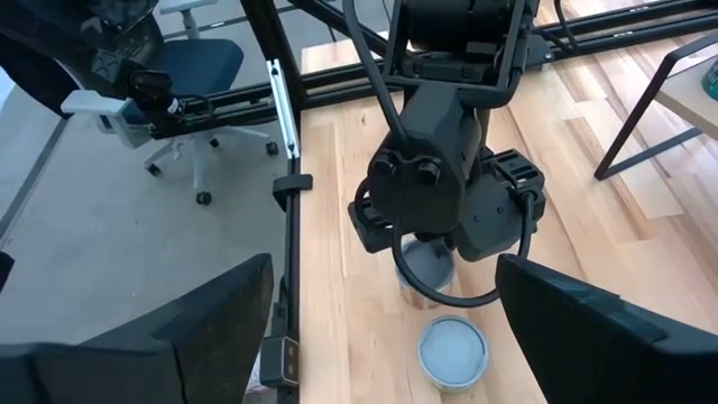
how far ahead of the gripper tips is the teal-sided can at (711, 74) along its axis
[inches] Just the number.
10.1
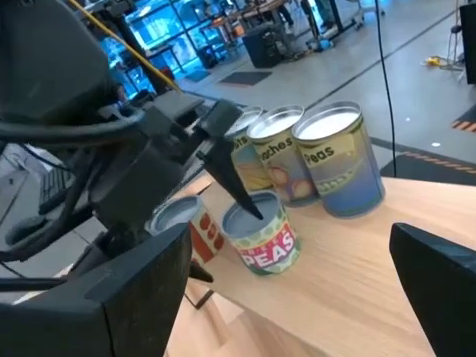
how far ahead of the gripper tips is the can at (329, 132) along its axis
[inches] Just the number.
7.4
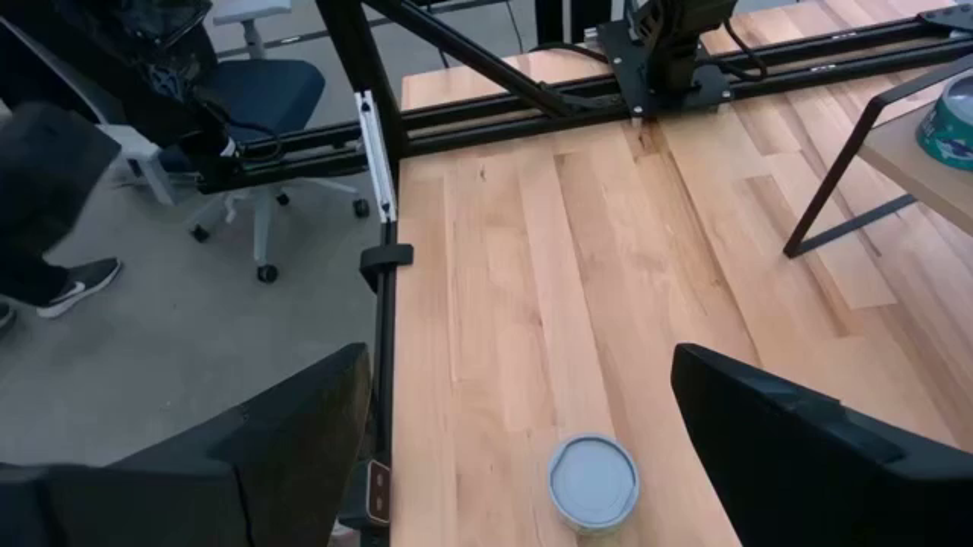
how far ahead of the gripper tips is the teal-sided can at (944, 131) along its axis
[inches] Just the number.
9.9
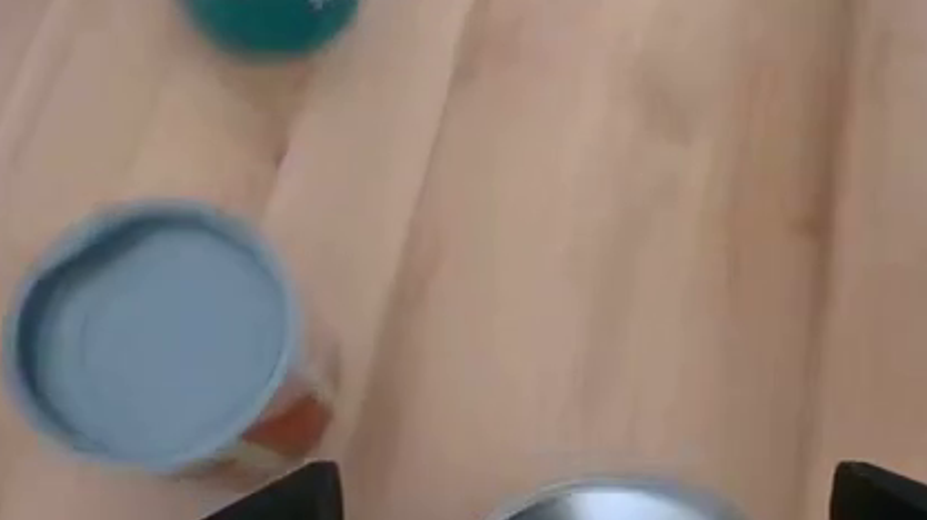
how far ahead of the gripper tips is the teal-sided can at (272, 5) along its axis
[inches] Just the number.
5.9
